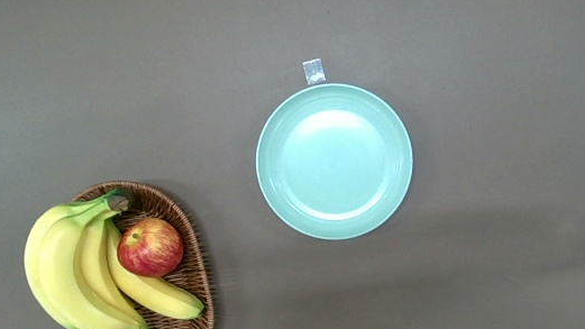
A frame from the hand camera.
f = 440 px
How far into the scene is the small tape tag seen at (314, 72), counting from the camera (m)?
approx. 0.562 m
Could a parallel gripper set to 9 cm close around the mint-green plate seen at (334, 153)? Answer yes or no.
no
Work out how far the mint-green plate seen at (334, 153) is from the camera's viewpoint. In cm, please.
approx. 56.8 cm
